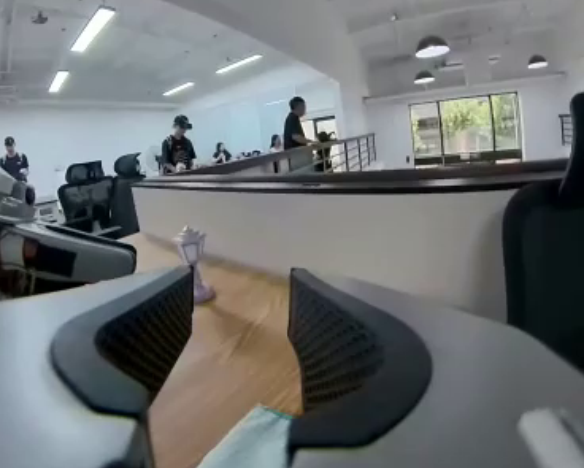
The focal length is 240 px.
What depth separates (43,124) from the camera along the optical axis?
3184mm

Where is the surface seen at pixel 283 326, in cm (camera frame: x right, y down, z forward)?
(-1.4, 19.2, 51.9)

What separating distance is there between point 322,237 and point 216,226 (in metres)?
0.36

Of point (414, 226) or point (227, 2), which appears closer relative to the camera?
point (414, 226)

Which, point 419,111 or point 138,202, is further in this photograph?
point 419,111

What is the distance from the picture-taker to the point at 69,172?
4.224ft

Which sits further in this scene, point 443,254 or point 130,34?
point 130,34

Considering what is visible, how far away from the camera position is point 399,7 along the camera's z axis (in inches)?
127.99

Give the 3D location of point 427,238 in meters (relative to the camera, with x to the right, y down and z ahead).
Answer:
(0.280, 0.021, 0.498)

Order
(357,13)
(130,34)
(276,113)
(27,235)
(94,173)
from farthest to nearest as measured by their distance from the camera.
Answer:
(276,113), (357,13), (130,34), (94,173), (27,235)

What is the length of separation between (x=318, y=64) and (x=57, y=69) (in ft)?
18.23

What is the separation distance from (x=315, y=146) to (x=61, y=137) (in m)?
5.68

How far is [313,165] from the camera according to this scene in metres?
3.02

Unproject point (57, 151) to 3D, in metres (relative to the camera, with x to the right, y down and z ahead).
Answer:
(-5.301, -1.509, 3.661)

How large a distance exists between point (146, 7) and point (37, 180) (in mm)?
4515

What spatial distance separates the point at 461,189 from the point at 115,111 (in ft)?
22.56

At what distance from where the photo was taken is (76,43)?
157.9 cm

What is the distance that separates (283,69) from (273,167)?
13.143 ft

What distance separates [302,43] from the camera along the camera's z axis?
2346 mm

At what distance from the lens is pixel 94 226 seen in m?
1.61

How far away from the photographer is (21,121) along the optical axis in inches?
108.04

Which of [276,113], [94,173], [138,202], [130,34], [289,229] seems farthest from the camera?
[276,113]

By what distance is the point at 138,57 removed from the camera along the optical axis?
141.22 inches
